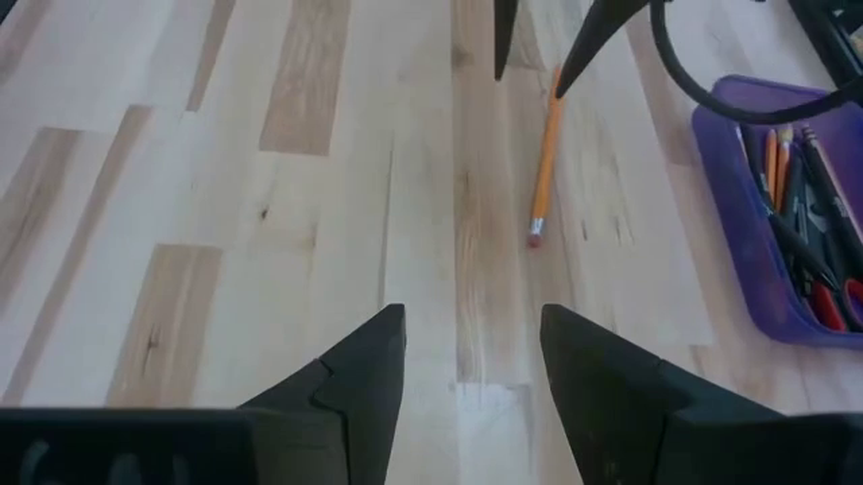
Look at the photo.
* **the pencil near column 549, row 146 left/right from fingers (millimeters; positive means right):** 77
* **the pencil near column 549, row 146 distance along gripper axis (millimeters):** 245
* **the pencil near column 549, row 146 vertical offset from gripper line, tool frame (millimeters; use signs: + is up):** 10
